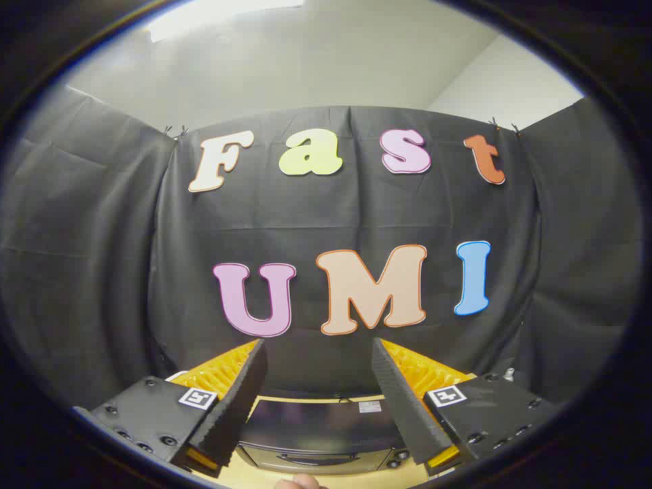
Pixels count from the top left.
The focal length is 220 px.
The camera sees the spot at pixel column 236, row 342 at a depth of 645 millimeters.
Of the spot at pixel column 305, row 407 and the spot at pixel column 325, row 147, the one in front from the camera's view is the spot at pixel column 305, row 407.
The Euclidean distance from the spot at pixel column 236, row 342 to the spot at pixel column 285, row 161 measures 757 millimeters.
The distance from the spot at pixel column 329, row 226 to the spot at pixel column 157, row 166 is 848 millimeters.
